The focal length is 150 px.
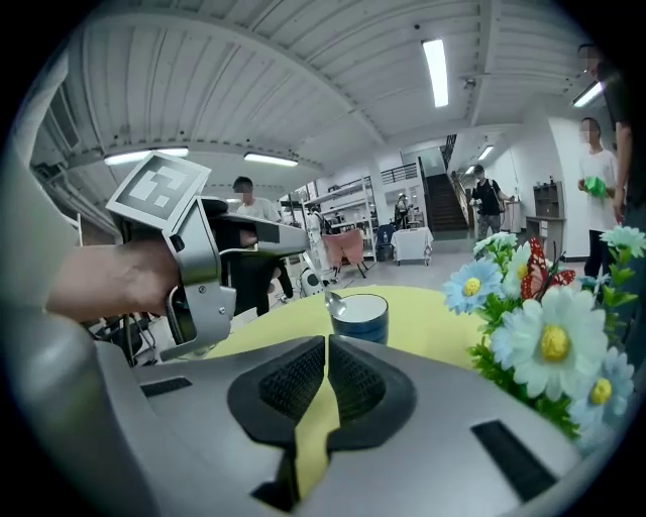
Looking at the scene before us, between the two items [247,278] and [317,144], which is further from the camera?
[317,144]

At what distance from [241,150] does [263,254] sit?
3.659 metres

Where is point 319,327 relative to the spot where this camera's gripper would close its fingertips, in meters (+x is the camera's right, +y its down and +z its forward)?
(-0.009, 0.107, 0.240)

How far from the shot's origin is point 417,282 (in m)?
2.118

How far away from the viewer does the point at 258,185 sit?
4759 millimetres

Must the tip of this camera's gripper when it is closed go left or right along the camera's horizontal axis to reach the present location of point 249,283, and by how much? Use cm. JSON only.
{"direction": "left", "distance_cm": 8.0}

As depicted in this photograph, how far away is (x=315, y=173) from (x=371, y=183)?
1955 millimetres

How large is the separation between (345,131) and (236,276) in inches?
155.33

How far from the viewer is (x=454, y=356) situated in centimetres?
17.8

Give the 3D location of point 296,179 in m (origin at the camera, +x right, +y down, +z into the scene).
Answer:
(-1.047, -2.841, 4.940)

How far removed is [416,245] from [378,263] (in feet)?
3.546

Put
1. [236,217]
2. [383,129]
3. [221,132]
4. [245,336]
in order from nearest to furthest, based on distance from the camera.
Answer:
[236,217] → [245,336] → [221,132] → [383,129]

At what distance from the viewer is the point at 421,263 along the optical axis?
113.04 inches

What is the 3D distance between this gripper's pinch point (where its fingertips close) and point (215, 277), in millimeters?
118

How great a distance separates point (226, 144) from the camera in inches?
89.34

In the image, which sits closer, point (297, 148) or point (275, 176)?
point (297, 148)

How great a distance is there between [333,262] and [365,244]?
185.2cm

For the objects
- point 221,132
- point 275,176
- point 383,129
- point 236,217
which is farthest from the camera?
point 275,176

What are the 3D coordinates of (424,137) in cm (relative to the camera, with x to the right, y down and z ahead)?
(235.9, -294.9, 271.6)

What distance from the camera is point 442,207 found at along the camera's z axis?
5363mm

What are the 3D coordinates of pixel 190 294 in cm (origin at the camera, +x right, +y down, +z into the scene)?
(-15.0, 3.8, 13.5)

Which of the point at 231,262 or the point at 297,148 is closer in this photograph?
the point at 231,262

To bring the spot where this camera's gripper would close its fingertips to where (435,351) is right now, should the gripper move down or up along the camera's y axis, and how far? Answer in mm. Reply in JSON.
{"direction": "down", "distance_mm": 100}

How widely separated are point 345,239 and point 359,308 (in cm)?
242.0

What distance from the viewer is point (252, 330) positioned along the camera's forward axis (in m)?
0.357

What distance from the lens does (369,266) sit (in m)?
3.477

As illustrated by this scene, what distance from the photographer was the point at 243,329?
0.359 metres
